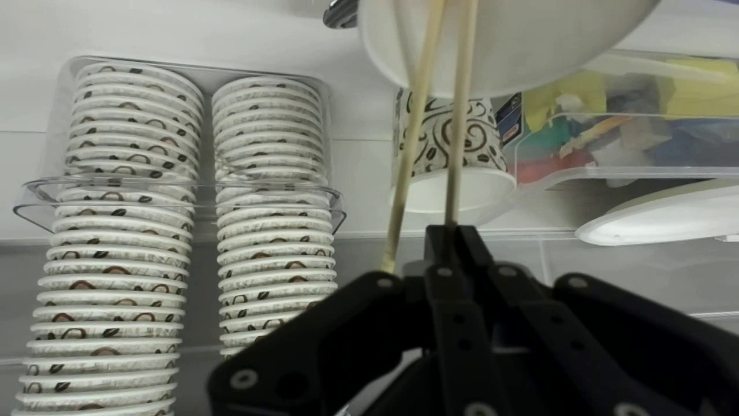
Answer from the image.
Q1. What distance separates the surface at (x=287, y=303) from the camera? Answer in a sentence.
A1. The distance from the camera to the surface at (x=287, y=303) comes out to 28.3 centimeters.

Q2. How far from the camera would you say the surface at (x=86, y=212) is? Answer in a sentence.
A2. The surface at (x=86, y=212) lies at roughly 27.0 centimeters from the camera.

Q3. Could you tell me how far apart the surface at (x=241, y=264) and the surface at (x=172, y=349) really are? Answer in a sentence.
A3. From the surface at (x=241, y=264) to the surface at (x=172, y=349) it is 7.4 centimeters.

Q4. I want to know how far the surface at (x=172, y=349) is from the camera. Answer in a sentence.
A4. The range from the camera to the surface at (x=172, y=349) is 28.8 centimeters.

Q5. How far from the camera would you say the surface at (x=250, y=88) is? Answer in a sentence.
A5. From the viewpoint of this photo, the surface at (x=250, y=88) is 32.1 centimeters away.

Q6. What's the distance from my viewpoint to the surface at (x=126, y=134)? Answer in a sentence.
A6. The range from the camera to the surface at (x=126, y=134) is 28.7 centimeters.

